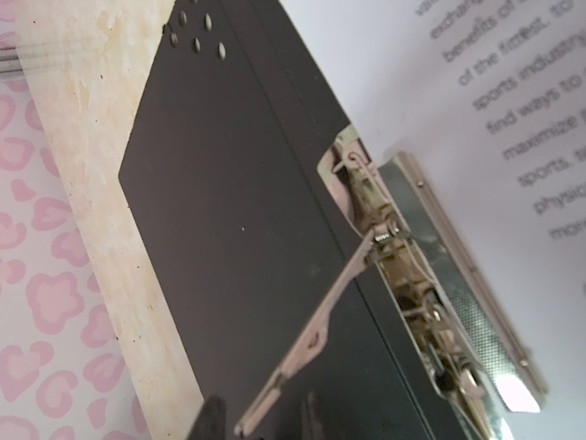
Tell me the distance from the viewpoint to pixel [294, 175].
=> Approx. 0.164 m
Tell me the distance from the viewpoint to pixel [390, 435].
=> Approx. 0.168 m
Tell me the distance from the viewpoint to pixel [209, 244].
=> Approx. 0.247 m
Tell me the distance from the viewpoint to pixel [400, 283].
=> Approx. 0.131 m
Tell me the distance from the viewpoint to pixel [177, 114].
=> Approx. 0.227 m
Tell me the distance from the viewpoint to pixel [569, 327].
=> Approx. 0.101 m
